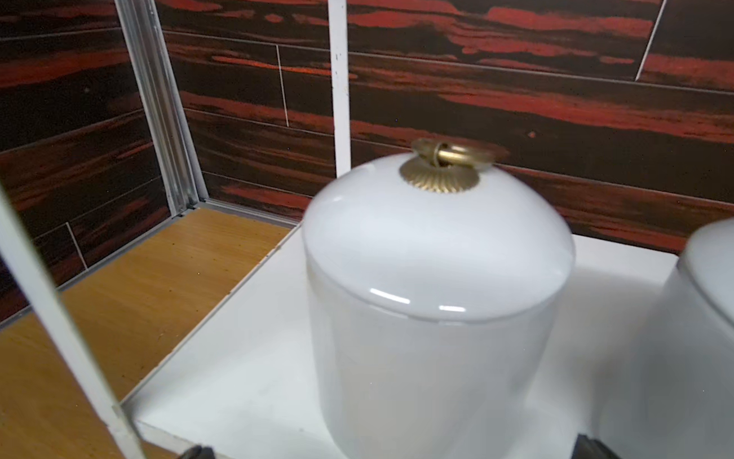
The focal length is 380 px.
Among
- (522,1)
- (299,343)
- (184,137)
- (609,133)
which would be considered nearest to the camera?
(299,343)

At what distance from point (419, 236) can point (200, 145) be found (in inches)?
27.03

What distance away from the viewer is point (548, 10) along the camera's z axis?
15.64 inches

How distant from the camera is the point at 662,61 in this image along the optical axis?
1.244 feet

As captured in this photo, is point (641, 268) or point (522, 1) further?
point (522, 1)

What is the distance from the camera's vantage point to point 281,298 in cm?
19.1

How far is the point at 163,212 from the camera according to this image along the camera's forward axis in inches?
28.20

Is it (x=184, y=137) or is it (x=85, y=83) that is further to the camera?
(x=184, y=137)

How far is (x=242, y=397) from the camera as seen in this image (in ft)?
0.472

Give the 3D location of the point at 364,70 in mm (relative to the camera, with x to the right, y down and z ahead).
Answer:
(-2, -192, 502)

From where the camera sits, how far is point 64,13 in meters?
0.519

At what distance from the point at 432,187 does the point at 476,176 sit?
1.4 cm

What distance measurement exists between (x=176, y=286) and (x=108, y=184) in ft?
0.697

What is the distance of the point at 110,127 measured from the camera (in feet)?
1.947

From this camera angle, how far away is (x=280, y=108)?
23.06 inches

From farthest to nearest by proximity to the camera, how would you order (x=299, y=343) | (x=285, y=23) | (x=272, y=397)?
(x=285, y=23) > (x=299, y=343) > (x=272, y=397)

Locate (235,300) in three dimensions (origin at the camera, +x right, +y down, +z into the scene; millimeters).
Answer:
(-65, 33, 190)

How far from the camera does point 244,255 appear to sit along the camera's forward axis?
1.916ft

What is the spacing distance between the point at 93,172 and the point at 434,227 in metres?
0.656

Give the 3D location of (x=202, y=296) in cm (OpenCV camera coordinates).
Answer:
(-21.6, 8.4, 50.8)

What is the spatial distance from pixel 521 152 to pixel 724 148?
0.676 feet

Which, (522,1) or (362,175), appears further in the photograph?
(522,1)

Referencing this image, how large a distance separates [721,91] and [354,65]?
15.83 inches
